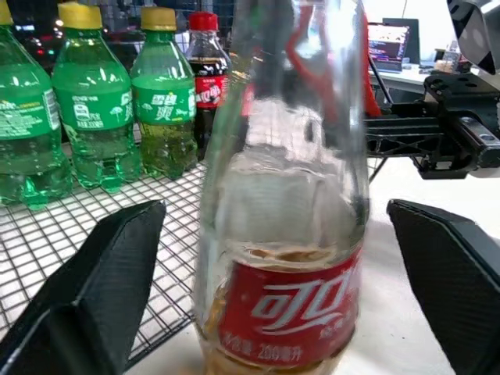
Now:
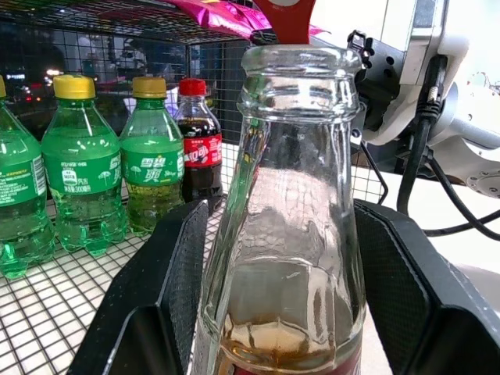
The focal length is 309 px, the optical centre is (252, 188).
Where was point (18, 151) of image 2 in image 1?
[29, 83]
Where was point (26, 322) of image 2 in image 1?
[50, 247]
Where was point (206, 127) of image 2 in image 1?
[218, 66]
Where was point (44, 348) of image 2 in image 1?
hidden
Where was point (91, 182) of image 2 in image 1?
[103, 117]
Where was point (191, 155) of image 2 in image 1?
[202, 95]
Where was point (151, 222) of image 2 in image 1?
[163, 161]
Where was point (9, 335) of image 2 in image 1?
[36, 257]
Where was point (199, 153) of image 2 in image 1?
[211, 93]
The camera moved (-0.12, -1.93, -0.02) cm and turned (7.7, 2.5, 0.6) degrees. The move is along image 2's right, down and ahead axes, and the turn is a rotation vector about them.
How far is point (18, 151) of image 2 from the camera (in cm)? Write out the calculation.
In image 1: (29, 83)
Lens distortion: too large to triangulate
Depth ≈ 23.5 cm
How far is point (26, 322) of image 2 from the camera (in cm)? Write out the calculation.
In image 1: (50, 247)
Lens distortion: too large to triangulate
Depth ≈ 21.1 cm
